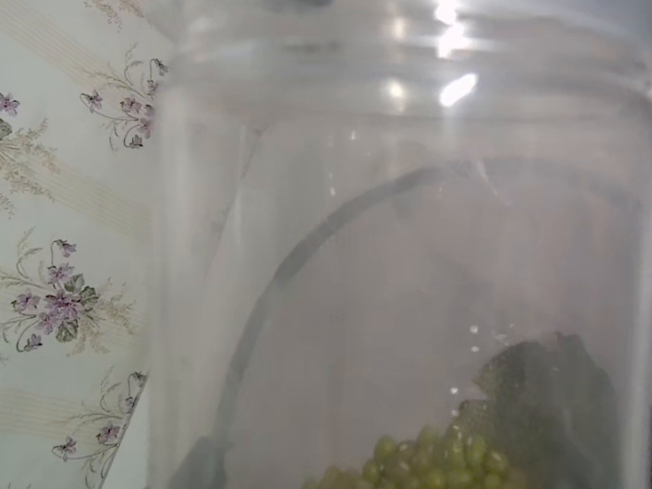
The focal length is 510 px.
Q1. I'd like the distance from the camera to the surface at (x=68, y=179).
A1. about 24.0 inches

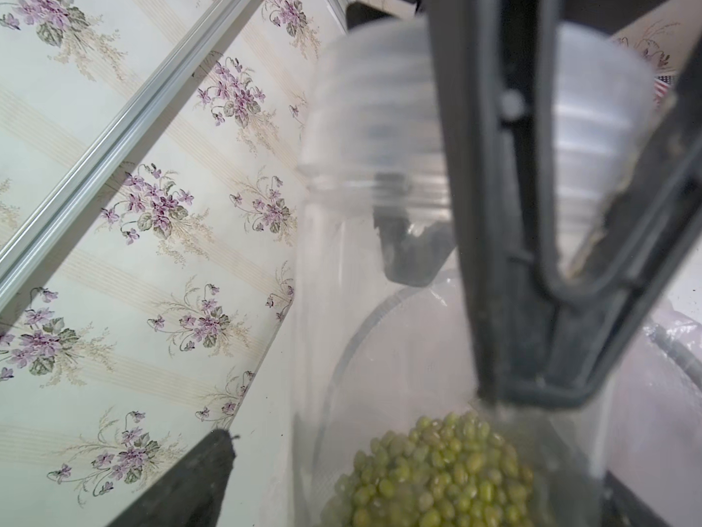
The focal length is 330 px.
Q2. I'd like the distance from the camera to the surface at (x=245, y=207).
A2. about 25.7 inches

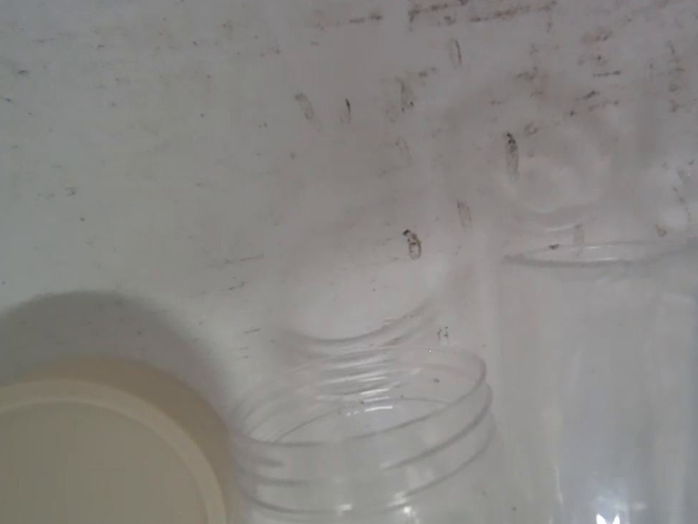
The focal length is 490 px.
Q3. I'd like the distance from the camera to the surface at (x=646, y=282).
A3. about 5.9 inches

